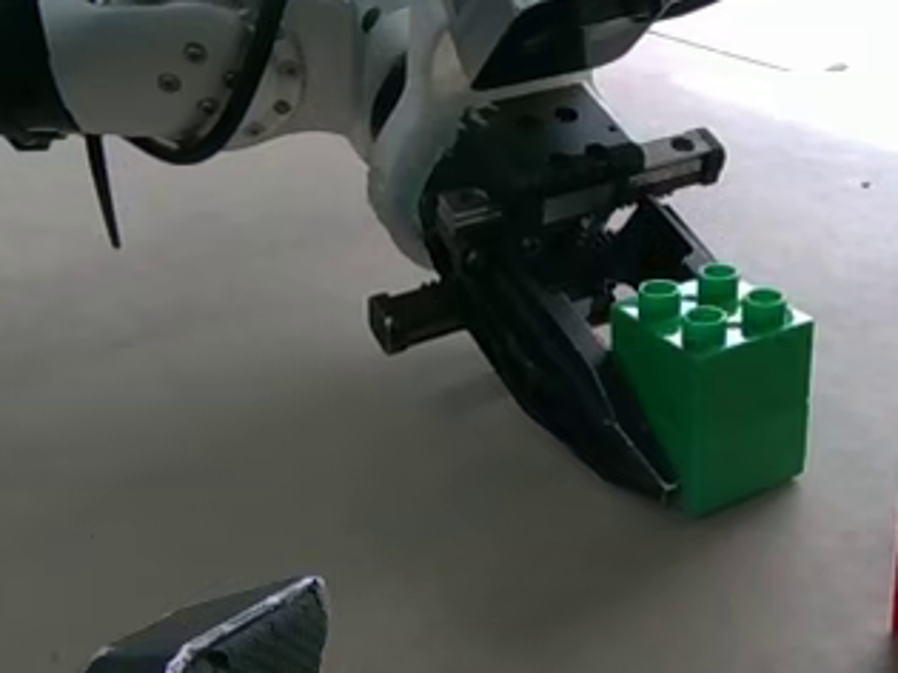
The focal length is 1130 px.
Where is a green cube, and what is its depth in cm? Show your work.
Position in the image: (711, 349)
Edges: (688, 283), (777, 484)
Span in the image = sqrt((777 - 688)^2 + (484 - 283)^2) = 220 px
True span ≈ 4.7 cm
Depth = focal length * true span / span in the image = 1130 * 4.7 / 220 = 24.1 cm
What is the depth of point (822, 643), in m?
0.21
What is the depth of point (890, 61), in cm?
46.8
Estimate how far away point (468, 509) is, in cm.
24.7
